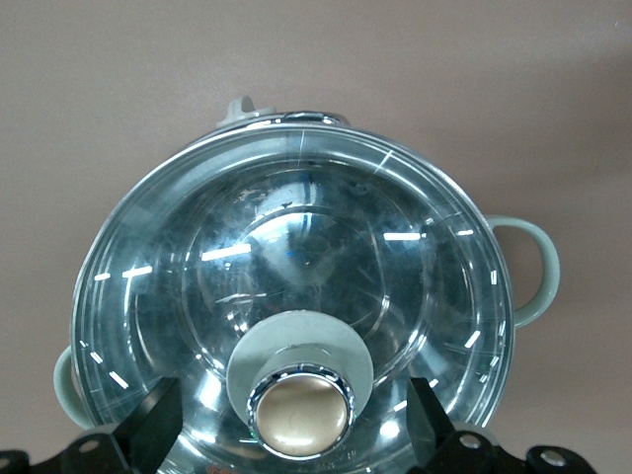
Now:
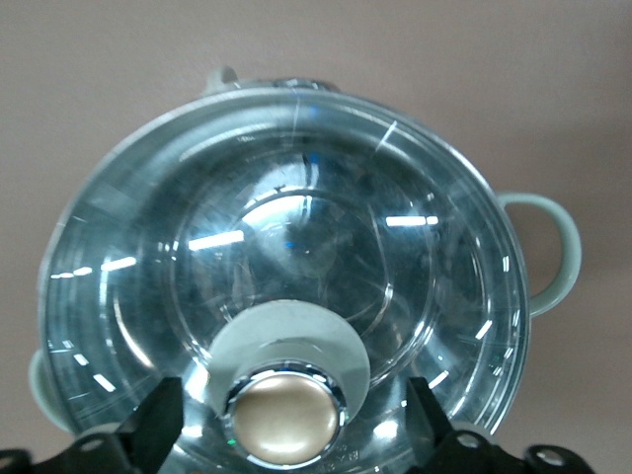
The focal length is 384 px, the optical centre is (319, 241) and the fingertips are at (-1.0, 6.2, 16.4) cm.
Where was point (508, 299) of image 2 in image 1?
[495, 311]
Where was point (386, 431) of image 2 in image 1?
[386, 430]
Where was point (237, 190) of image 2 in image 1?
[247, 206]
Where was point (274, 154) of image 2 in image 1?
[282, 174]
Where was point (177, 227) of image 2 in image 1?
[189, 241]
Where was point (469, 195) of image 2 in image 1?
[461, 217]
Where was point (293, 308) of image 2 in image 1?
[308, 317]
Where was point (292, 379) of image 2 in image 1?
[308, 380]
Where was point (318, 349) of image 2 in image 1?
[328, 353]
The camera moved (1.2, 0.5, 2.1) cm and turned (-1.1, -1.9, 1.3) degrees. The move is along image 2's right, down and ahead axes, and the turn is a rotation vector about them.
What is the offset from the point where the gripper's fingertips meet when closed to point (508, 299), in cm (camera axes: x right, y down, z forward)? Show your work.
In image 1: (495, 311)
Lens distortion: small
Without the rotation = (495, 311) rotated by (1.1, 1.9, -1.3) degrees = (512, 300)
Shift in x = 512 − 508 = 4 px, too small to triangulate
Depth ≈ 20.0 cm
Right of the camera = (x − centre x) × depth ÷ focal length = (508 − 319) × 20.0 ÷ 384 = 9.8 cm
Down from the camera = (y − centre y) × depth ÷ focal length = (299 − 241) × 20.0 ÷ 384 = 3.0 cm
From the fingertips = (right, down, depth) − fingertips = (9.8, 3.0, 20.0) − (-1.0, 6.2, 16.4) = (10.8, -3.2, 3.6) cm
Between the fingers? no
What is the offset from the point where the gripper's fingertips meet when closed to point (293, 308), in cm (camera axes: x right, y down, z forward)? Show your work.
In image 1: (308, 317)
Lens distortion: small
Without the rotation = (308, 317) rotated by (1.1, 1.9, -1.3) degrees = (322, 309)
Shift in x = 322 − 293 = 29 px
Pixels from centre = 322 − 319 = 3 px
Depth = (focal length × move right − pixels from centre × move ahead) ÷ shift = (384 × 1.2 − 3 × 2.1) ÷ 29 = (460.8 − 6.3) ÷ 29 = 454.5 ÷ 29 = 15.7 cm
Right of the camera = (x − centre x) × depth ÷ focal length = (293 − 319) × 15.7 ÷ 384 = -1.1 cm
Down from the camera = (y − centre y) × depth ÷ focal length = (308 − 241) × 15.7 ÷ 384 = 2.7 cm
From the fingertips = (right, down, depth) − fingertips = (-1.1, 2.7, 15.7) − (-1.0, 6.2, 16.4) = (-0.1, -3.5, -0.7) cm
Between the fingers? no
